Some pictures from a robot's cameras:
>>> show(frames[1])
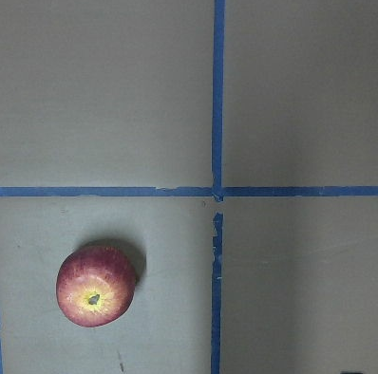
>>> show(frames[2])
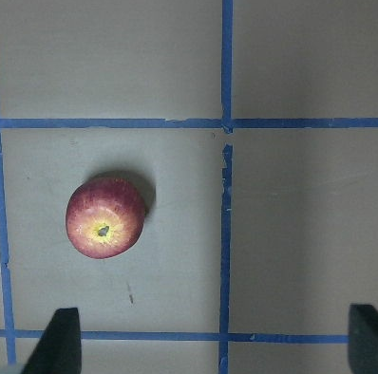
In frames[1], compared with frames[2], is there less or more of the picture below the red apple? Less
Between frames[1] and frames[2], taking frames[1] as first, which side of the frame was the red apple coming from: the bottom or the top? The bottom
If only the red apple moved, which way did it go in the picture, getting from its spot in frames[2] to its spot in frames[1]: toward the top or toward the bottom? Toward the bottom
